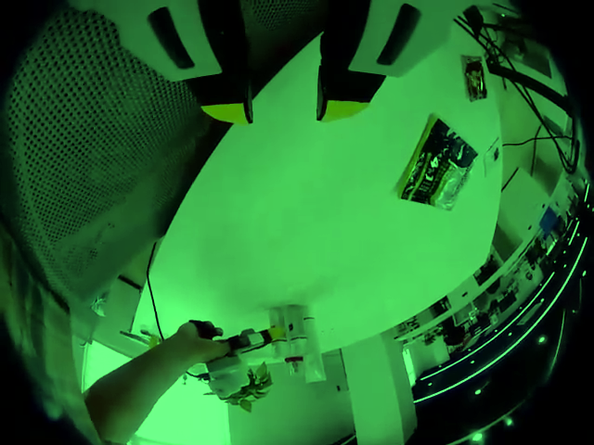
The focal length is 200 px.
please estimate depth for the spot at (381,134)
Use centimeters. About 17.4cm.
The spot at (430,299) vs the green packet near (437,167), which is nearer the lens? The green packet near (437,167).
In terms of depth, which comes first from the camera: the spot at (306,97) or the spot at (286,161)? The spot at (306,97).
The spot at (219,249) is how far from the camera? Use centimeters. About 26.0cm.
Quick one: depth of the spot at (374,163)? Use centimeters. About 19.7cm.
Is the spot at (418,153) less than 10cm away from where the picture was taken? No.
